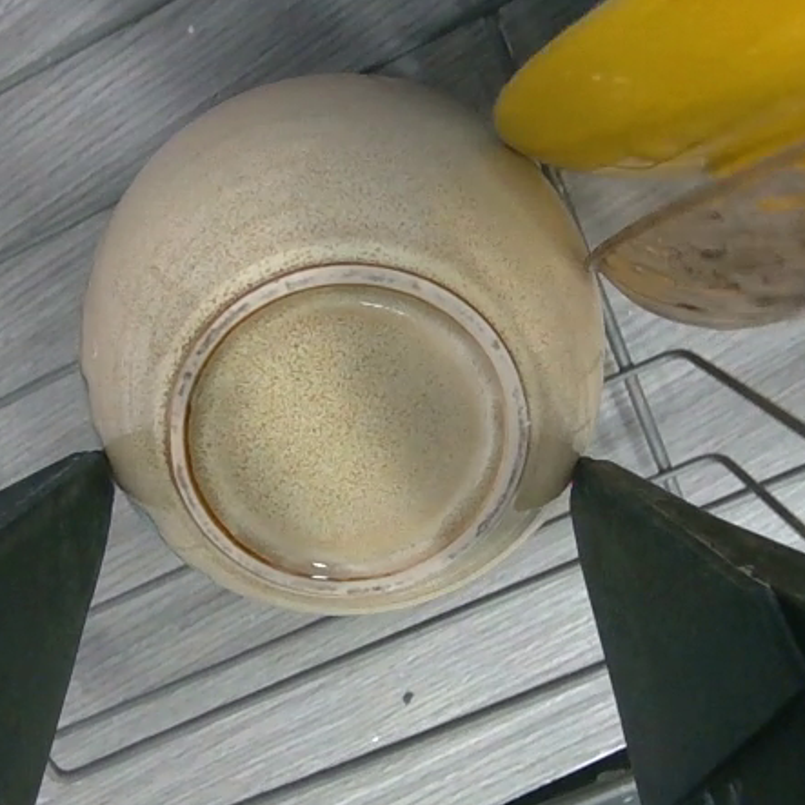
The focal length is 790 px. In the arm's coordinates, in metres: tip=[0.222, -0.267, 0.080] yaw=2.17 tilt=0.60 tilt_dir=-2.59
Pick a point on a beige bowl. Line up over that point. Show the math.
Beige bowl: pixel (344, 366)
Spot straight below the gripper: (335, 472)
Error right in the image ≈ 0.001 m
Error up in the image ≈ 0.025 m
Image right, in the arm's axes = (cos(yaw), sin(yaw)) = (cos(2.17), sin(2.17)) = (-0.564, 0.826)
Image up, in the arm's axes = (-sin(yaw), cos(yaw)) = (-0.826, -0.564)
Move = error right × image right + error up × image up = 0.001 × (-0.564, 0.826) + 0.025 × (-0.826, -0.564) = (-0.021, -0.013) m
Target = tip + move = (0.222, -0.267) + (-0.021, -0.013) = (0.201, -0.280) m
Length of the move = √((-0.021)² + (-0.013)²) = 0.025 m
Lined up to begin with (within 0.02 m)? 0.025 ≥ 0.02, so no
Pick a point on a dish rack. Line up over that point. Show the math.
Dish rack: pixel (520, 6)
Spot straight below the gripper: (335, 472)
Error right in the image ≈ 0.045 m
Error up in the image ≈ 0.092 m
Image right, in the arm's axes = (cos(yaw), sin(yaw)) = (cos(2.17), sin(2.17)) = (-0.564, 0.826)
Image up, in the arm's axes = (-sin(yaw), cos(yaw)) = (-0.826, -0.564)
Move = error right × image right + error up × image up = 0.045 × (-0.564, 0.826) + 0.092 × (-0.826, -0.564) = (-0.101, -0.015) m
Target = tip + move = (0.222, -0.267) + (-0.101, -0.015) = (0.121, -0.282) m
Length of the move = √((-0.101)² + (-0.015)²) = 0.102 m
Lined up to begin with (within 0.02 m)? 0.102 ≥ 0.02, so no
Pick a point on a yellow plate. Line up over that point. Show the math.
Yellow plate: pixel (767, 33)
Spot straight below the gripper: (335, 472)
Error right in the image ≈ 0.046 m
Error up in the image ≈ 0.070 m
Image right, in the arm's axes = (cos(yaw), sin(yaw)) = (cos(2.17), sin(2.17)) = (-0.564, 0.826)
Image up, in the arm's axes = (-sin(yaw), cos(yaw)) = (-0.826, -0.564)
Move = error right × image right + error up × image up = 0.046 × (-0.564, 0.826) + 0.070 × (-0.826, -0.564) = (-0.084, -0.001) m
Target = tip + move = (0.222, -0.267) + (-0.084, -0.001) = (0.138, -0.268) m
Length of the move = √((-0.084)² + (-0.001)²) = 0.084 m
Lined up to begin with (within 0.02 m)? 0.084 ≥ 0.02, so no
